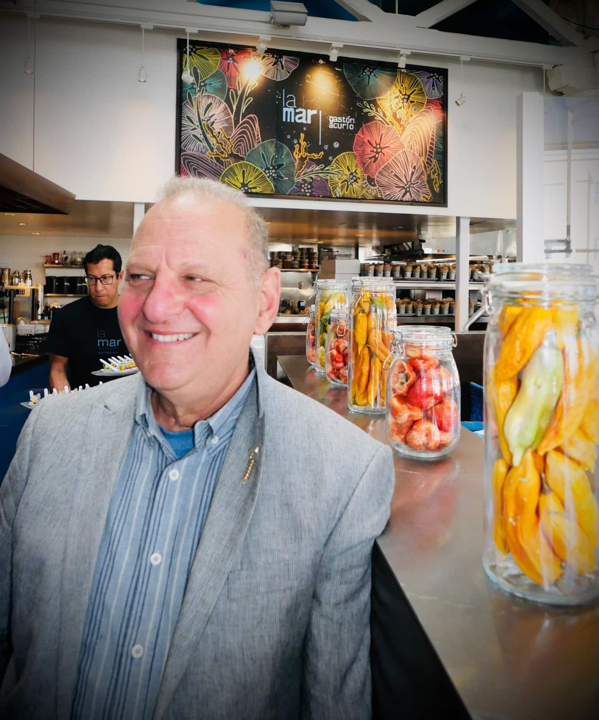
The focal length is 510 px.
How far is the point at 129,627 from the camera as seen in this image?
2.80 feet

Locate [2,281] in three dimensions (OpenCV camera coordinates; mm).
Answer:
(-4133, -1094, 7164)

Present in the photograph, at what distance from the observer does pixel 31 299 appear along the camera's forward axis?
24.6ft

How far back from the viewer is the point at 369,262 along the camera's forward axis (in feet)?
23.7

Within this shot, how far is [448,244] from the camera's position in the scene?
8.39m

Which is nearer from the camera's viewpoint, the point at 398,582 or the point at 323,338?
the point at 398,582

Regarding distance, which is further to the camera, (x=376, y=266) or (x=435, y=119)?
(x=376, y=266)

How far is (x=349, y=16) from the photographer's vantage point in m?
5.48

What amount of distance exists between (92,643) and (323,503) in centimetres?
46

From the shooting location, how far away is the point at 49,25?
4.57 m

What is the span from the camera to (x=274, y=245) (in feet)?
27.4

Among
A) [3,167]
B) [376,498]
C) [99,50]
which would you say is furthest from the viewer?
[99,50]

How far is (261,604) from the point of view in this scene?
0.79 m

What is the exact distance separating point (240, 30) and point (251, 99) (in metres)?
0.56

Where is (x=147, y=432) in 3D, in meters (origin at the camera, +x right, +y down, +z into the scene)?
(-0.30, 0.14, 1.02)

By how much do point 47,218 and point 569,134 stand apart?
5289 millimetres

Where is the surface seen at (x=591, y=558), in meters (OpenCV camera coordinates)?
(0.33, 0.23, 0.59)

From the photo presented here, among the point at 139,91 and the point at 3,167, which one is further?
the point at 139,91

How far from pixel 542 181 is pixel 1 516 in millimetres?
3613

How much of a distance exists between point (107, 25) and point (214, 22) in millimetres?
1016

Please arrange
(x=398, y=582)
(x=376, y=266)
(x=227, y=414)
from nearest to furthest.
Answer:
1. (x=398, y=582)
2. (x=227, y=414)
3. (x=376, y=266)

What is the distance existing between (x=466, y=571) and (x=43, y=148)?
17.0 ft

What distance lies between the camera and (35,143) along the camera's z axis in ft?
15.2
